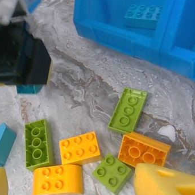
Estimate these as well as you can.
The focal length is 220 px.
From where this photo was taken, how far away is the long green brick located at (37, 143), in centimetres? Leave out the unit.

30.1

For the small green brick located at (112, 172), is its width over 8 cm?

No

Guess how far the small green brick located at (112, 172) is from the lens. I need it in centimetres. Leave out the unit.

24.3

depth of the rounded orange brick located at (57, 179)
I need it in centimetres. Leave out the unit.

25.8

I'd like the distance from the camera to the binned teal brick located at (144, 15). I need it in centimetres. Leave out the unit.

36.3

